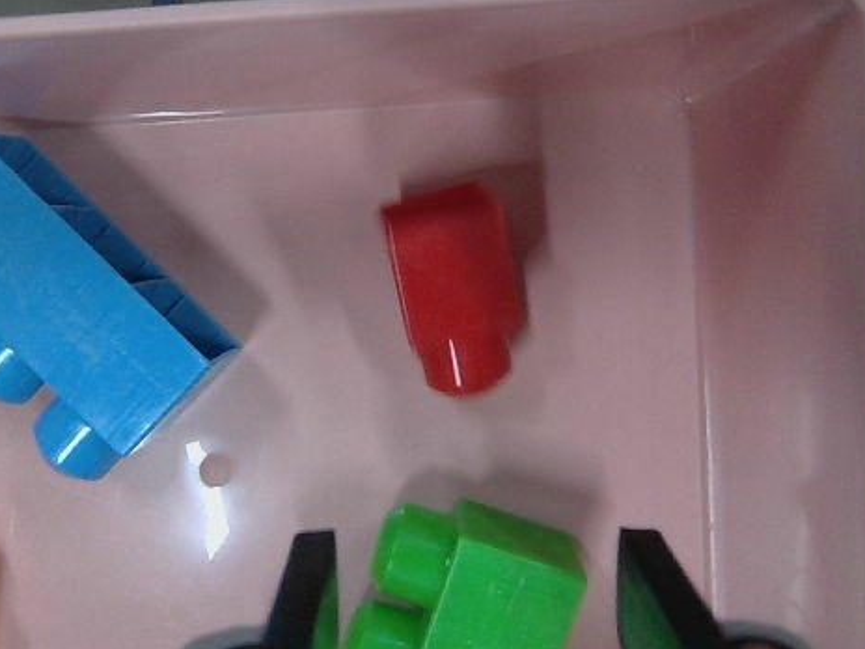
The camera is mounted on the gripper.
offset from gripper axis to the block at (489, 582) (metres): right by 0.009, down by 0.038
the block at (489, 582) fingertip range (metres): 0.087
